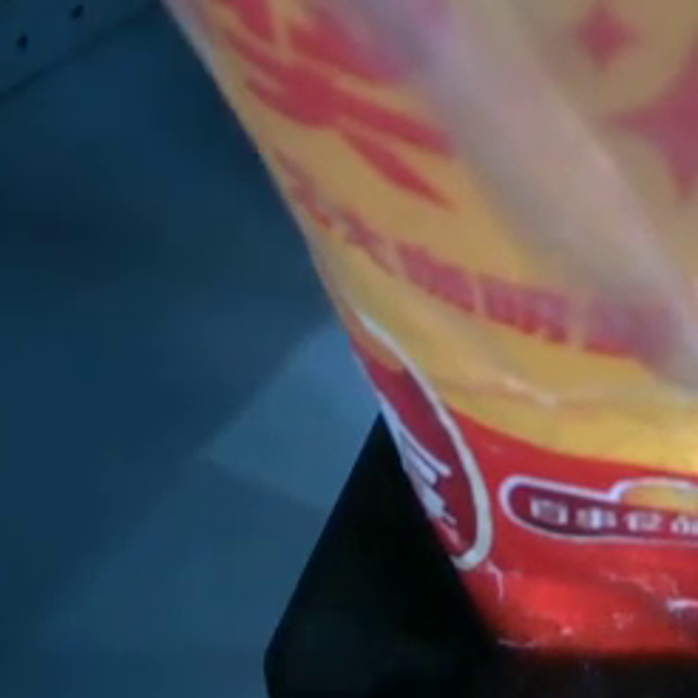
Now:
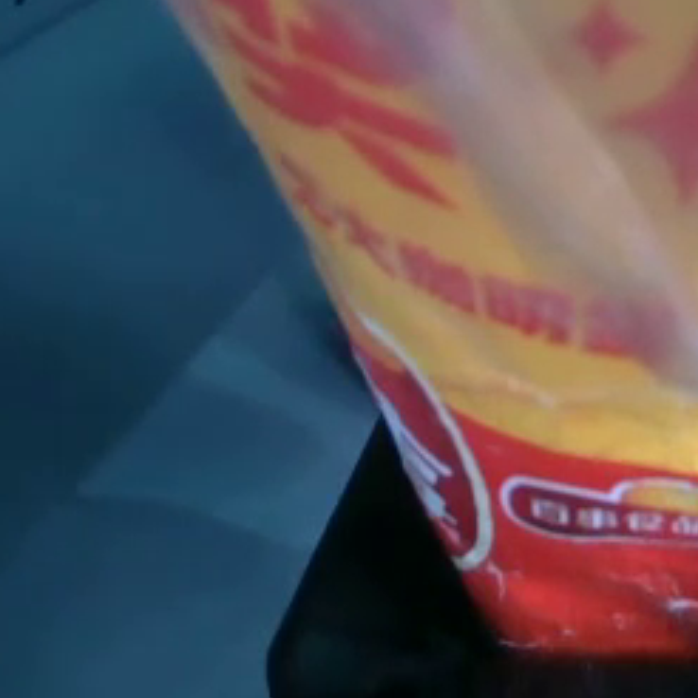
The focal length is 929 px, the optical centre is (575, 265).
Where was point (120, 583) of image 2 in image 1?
[253, 536]
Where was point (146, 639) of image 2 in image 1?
[276, 593]
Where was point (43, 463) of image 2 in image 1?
[183, 413]
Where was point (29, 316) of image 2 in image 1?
[172, 269]
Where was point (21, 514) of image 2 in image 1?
[162, 461]
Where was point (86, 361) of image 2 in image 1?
[224, 318]
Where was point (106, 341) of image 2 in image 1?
[243, 300]
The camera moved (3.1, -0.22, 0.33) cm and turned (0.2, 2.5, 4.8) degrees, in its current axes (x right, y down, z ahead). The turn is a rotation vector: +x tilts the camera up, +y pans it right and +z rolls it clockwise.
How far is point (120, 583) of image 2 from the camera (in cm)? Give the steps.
Match in image 1: (253, 536)
Lens distortion: small
Corrected for the turn = (253, 536) rotated by (-0.2, -2.5, -4.8) degrees = (231, 572)
Disparity in x = 231 - 120 = 111 px
Pixels from centre = 231 - 575 = -344 px
Depth = (focal length · move right - pixels from centre · move ahead) / disparity = (929 · 3.1 - (-344) · 0.33) / 111 = (2879.9 - (-113.52)) / 111 = 2993.42 / 111 = 27.0 cm
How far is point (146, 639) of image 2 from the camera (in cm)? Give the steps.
Match in image 1: (276, 593)
Lens distortion: small
Corrected for the turn = (276, 593) rotated by (-0.2, -2.5, -4.8) degrees = (260, 627)
Disparity in x = 260 - 146 = 114 px
Pixels from centre = 260 - 575 = -315 px
Depth = (focal length · move right - pixels from centre · move ahead) / disparity = (929 · 3.1 - (-315) · 0.33) / 114 = (2879.9 - (-103.95)) / 114 = 2983.85 / 114 = 26.2 cm
